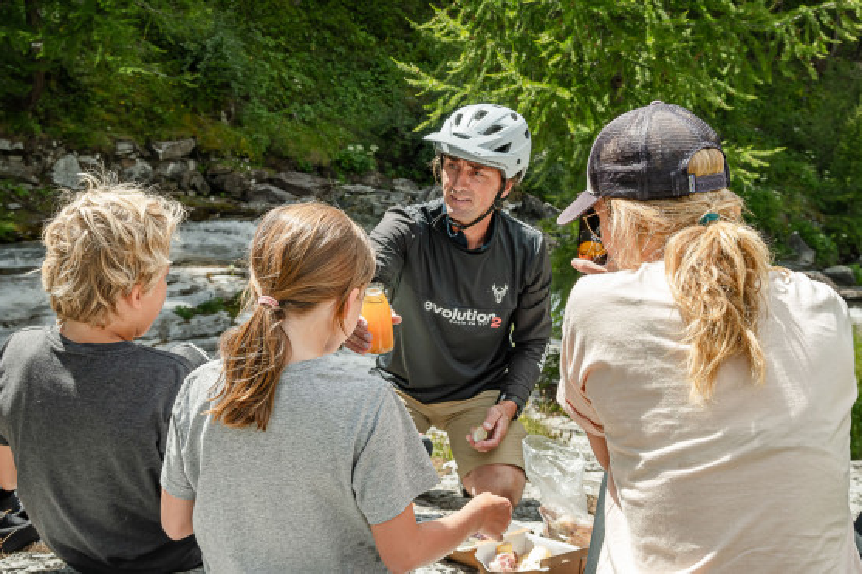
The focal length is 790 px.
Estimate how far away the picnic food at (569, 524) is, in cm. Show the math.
Edge pixels: (539, 513), (592, 529)
Real size ~ 24.5 cm
Size in pixels = sqrt((592 - 539)**2 + (529 - 513)**2) = 55 px
Depth = focal length * real size / size in pixels = 790 * 24.5 / 55 = 351.9 cm
